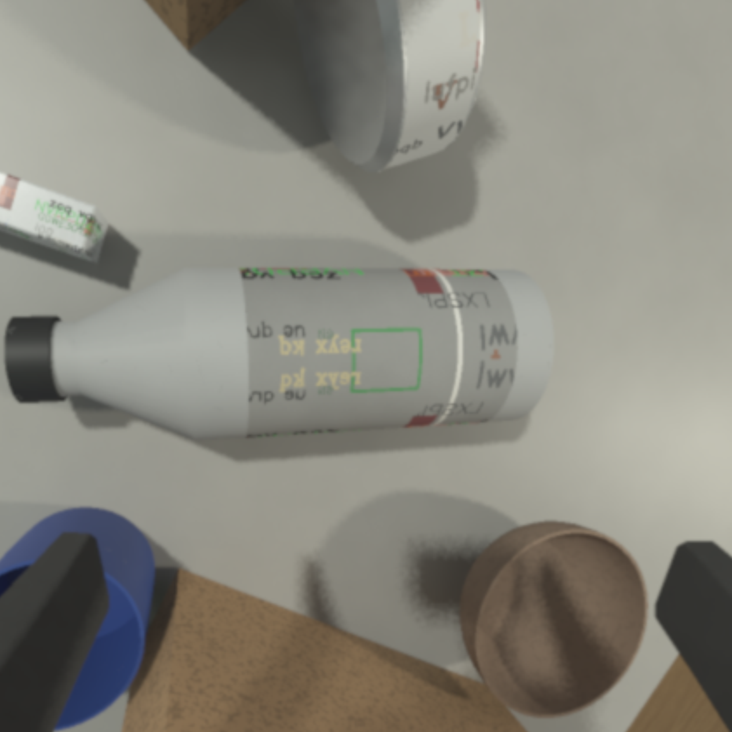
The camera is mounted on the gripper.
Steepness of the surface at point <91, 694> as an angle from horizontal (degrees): 90°
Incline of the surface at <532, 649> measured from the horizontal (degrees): 45°
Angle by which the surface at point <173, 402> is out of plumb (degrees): 50°
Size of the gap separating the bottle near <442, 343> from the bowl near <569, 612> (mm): 52 mm
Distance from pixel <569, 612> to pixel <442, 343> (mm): 178 mm
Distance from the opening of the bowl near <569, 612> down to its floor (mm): 34 mm
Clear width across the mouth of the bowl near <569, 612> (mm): 84 mm
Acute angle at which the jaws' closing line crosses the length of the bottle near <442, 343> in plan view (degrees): 2°
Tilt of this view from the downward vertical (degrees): 18°
